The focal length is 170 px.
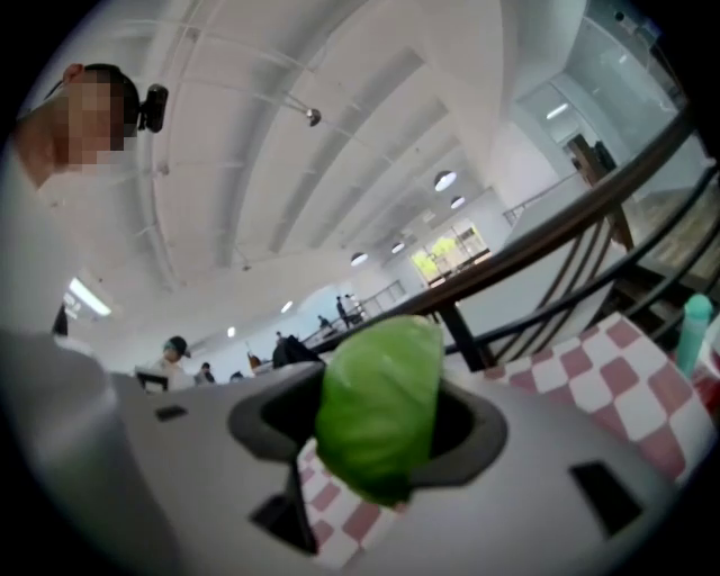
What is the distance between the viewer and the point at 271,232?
401.4 cm

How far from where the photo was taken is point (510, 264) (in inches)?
14.44

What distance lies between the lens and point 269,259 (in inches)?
182.51

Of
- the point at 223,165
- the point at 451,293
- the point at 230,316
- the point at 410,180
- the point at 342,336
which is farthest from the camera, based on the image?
the point at 410,180

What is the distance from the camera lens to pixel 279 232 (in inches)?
168.16

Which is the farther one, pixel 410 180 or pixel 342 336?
pixel 410 180

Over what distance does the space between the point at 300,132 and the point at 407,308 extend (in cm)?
317.3

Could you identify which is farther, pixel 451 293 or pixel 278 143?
pixel 278 143

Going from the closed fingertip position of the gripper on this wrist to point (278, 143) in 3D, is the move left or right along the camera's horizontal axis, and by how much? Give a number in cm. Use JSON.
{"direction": "left", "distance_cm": 133.3}

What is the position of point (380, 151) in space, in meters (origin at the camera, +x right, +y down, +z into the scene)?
(0.390, -3.052, 3.289)

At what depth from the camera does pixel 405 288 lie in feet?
23.993

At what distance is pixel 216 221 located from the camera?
8.198ft

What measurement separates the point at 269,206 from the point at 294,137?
1.567 meters

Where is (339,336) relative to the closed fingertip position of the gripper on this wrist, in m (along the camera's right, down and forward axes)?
(-0.125, 0.228, 0.782)

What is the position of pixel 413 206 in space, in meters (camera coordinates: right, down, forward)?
(1.955, -3.088, 6.201)

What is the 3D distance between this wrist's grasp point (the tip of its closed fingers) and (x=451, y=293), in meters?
0.461

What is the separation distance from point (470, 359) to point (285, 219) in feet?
15.082

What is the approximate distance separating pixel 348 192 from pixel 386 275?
4.007m

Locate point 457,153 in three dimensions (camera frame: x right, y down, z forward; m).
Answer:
(2.901, -4.077, 4.100)

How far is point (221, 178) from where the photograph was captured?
1899 millimetres

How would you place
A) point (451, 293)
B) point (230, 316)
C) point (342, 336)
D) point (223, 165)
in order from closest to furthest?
point (451, 293) → point (342, 336) → point (223, 165) → point (230, 316)

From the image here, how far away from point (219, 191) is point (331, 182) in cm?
237.2

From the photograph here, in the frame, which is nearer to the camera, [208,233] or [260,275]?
[208,233]

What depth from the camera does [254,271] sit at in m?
4.356

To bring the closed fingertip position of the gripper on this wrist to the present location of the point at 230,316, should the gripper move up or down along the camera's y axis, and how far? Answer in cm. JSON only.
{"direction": "down", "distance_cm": 82.5}

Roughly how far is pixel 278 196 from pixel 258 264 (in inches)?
86.69

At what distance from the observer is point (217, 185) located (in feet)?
6.395
